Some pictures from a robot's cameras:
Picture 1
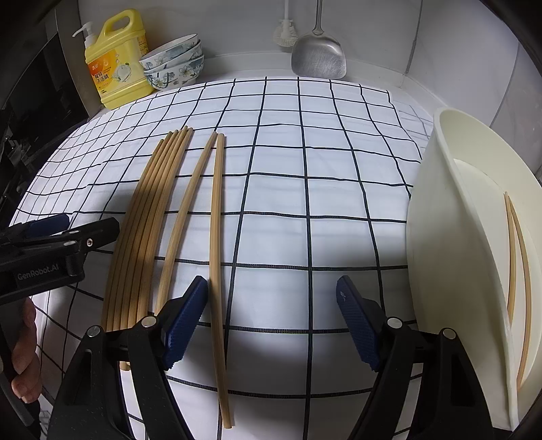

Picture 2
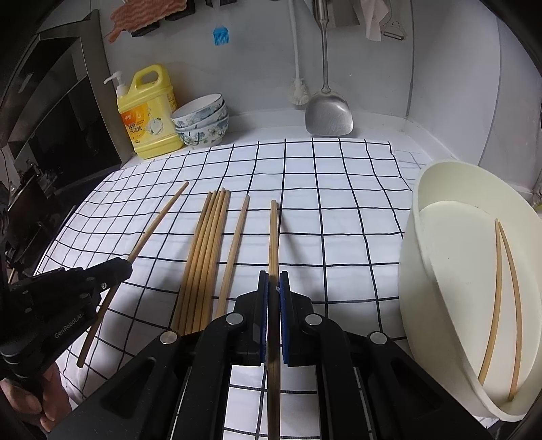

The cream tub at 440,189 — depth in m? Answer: Approx. 0.186m
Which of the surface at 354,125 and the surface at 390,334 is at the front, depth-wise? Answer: The surface at 390,334
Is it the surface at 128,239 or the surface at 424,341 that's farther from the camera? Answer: The surface at 128,239
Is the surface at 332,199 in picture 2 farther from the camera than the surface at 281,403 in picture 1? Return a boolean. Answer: True
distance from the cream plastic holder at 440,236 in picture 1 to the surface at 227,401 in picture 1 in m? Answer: Approx. 0.137m
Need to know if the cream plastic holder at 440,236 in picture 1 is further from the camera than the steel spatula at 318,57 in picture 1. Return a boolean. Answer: False
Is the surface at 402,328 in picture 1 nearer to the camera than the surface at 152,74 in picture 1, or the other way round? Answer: The surface at 402,328 in picture 1
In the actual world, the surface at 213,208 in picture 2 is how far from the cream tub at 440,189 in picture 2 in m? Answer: Approx. 0.289m
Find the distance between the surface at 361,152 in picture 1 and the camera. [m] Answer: Approx. 0.180m
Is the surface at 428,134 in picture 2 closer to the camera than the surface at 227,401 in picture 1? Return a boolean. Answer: False
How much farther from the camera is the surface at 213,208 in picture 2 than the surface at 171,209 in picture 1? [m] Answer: 0.112m
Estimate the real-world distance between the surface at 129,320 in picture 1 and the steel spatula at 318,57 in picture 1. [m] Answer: Approx. 0.399m
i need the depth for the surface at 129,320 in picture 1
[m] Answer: Approx. 0.102m
